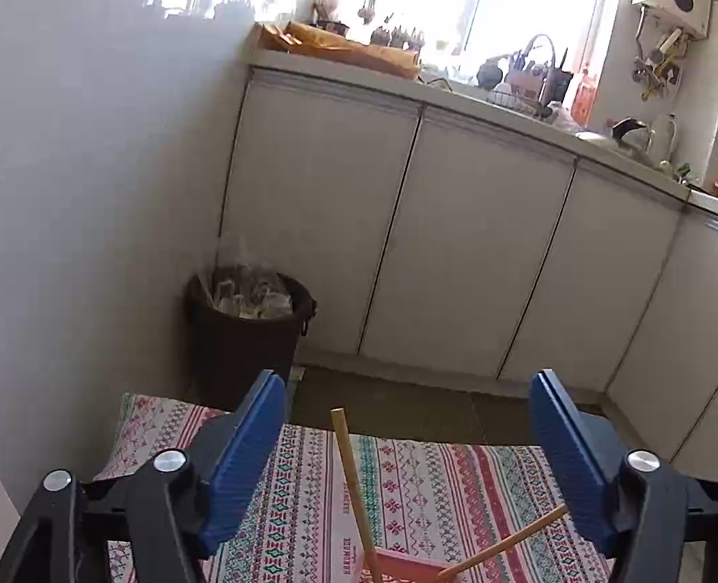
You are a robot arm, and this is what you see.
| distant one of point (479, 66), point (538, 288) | point (479, 66) |
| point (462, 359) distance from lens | 110 cm |
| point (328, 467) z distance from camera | 44 cm |
